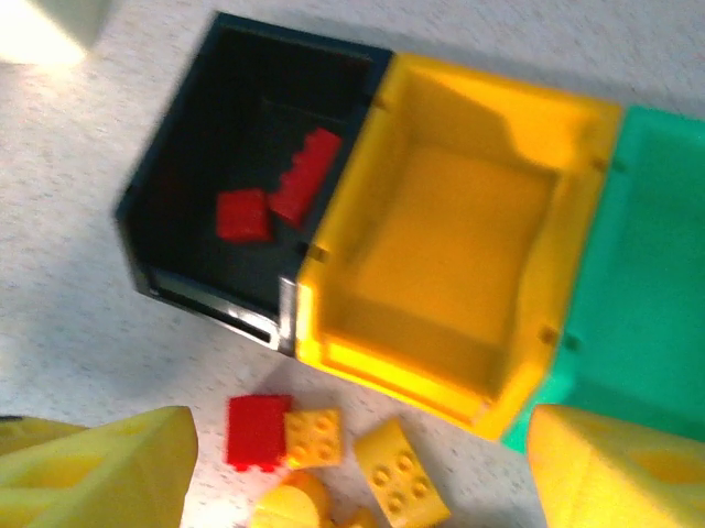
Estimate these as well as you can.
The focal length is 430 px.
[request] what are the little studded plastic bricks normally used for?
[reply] they're toy bricks that you snap together to build things.
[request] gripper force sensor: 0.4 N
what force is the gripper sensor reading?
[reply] 0.4 N
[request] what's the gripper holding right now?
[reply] it isn't holding anything, the fingers are spread apart.
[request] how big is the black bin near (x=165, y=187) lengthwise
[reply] 182 millimeters
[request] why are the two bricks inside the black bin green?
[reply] they're red, not green
